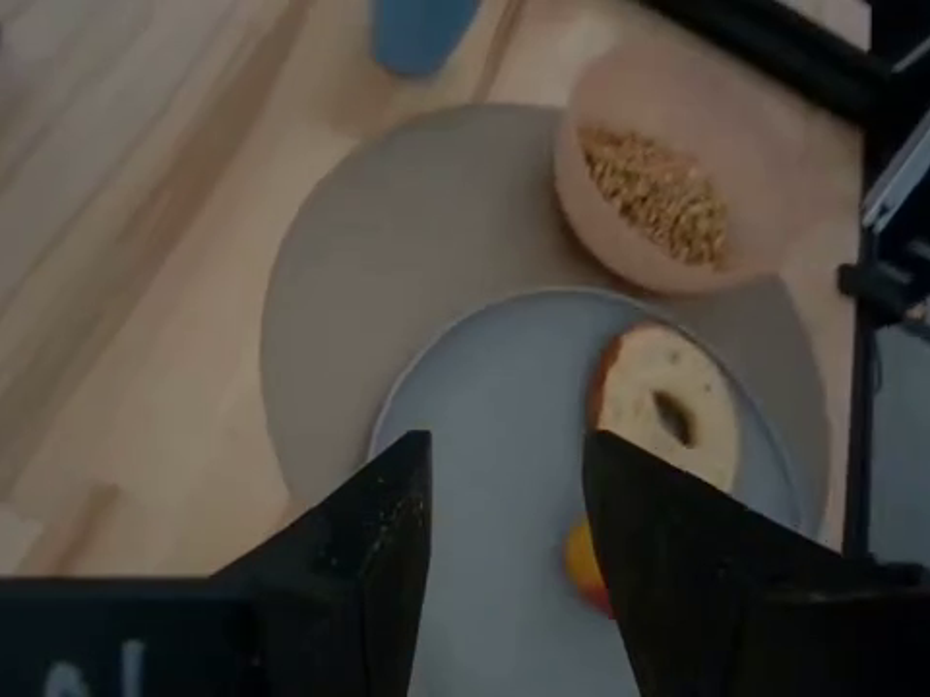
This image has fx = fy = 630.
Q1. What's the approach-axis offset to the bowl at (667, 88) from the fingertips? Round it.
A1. 38cm

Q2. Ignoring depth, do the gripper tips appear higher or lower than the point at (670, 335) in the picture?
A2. Lower

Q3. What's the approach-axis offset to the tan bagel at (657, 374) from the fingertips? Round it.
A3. 26cm

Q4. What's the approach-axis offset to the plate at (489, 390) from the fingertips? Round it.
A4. 24cm

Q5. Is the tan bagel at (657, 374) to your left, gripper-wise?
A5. No

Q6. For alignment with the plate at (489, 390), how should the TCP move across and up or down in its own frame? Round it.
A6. Right by 1cm; down by 9cm

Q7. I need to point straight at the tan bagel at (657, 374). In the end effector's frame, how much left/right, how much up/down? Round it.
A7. Right by 11cm; down by 8cm

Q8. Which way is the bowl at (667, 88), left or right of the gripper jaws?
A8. Right

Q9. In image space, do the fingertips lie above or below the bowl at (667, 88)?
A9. Below

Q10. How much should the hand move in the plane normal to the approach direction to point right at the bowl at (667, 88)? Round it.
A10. Right by 14cm; up by 8cm

